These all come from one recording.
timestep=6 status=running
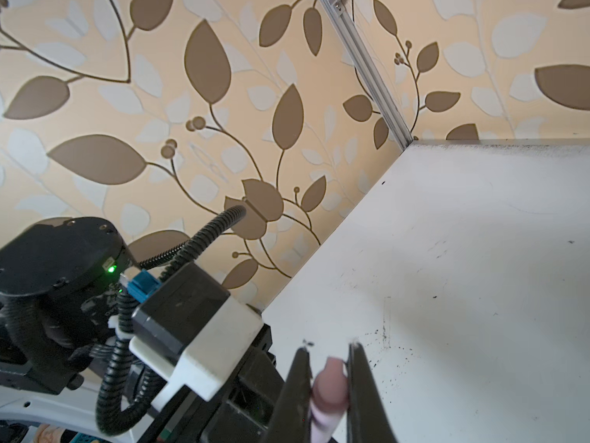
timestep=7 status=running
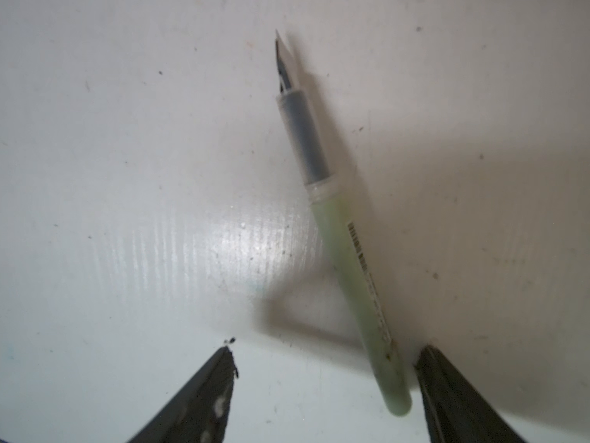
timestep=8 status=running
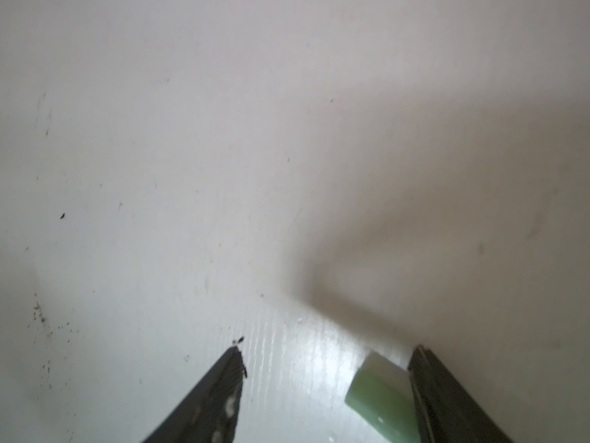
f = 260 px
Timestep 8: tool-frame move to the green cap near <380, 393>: right 2.1 cm; down 1.4 cm; back 0.3 cm
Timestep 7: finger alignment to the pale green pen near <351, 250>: right 1.0 cm; up 3.8 cm
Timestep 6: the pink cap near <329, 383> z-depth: 7.8 cm
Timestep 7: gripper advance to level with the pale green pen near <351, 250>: 1.1 cm
